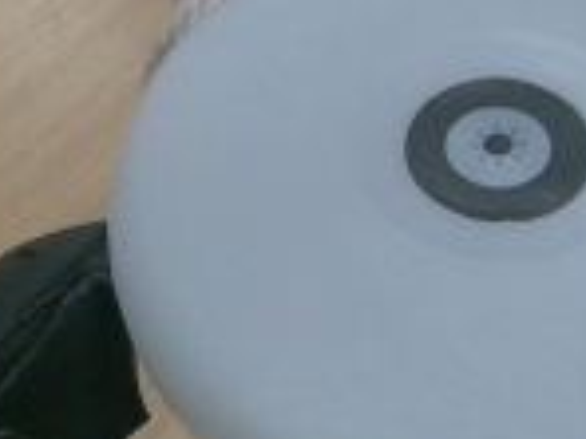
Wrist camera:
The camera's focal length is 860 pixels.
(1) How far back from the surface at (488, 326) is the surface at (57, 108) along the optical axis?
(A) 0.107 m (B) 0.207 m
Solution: (B)
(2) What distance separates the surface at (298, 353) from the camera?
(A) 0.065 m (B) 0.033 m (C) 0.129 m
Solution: (A)
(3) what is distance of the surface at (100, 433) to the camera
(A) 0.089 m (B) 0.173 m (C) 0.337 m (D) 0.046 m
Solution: (A)
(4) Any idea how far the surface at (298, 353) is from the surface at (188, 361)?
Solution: 0.009 m
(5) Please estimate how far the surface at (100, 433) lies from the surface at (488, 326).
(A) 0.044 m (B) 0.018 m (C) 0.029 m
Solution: (A)
